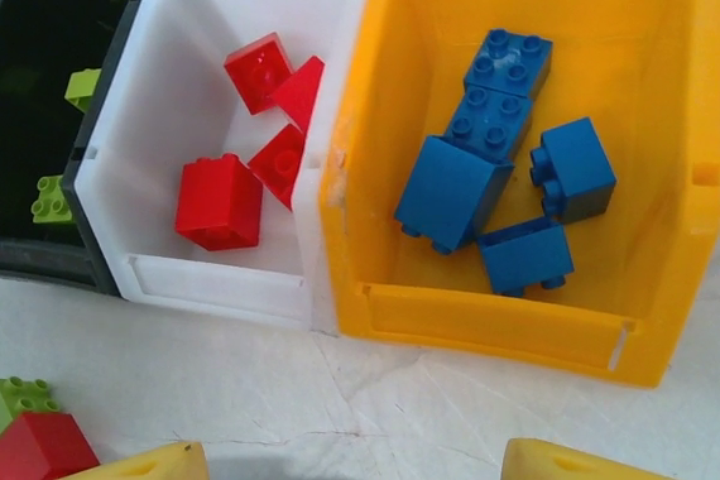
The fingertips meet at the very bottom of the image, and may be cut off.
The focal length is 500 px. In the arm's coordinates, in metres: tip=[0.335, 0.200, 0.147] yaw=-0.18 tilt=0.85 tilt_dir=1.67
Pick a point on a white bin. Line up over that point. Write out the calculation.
White bin: pixel (217, 292)
Spot straight below the gripper: (446, 460)
Error right in the picture ≈ -0.093 m
Error up in the picture ≈ 0.074 m
Picture right, in the arm's axes = (cos(yaw), sin(yaw)) = (cos(-0.18), sin(-0.18)) = (0.984, -0.179)
Picture up, in the arm's axes = (-sin(yaw), cos(yaw)) = (0.179, 0.984)
Move = error right × picture right + error up × picture up = -0.093 × (0.984, -0.179) + 0.074 × (0.179, 0.984) = (-0.078, 0.089) m
New position = tip + move = (0.335, 0.200) + (-0.078, 0.089) = (0.257, 0.289) m
Distance to move = √((-0.078)² + 0.089²) = 0.118 m
Already lined up (within 0.02 m)? 0.118 ≥ 0.02, so no
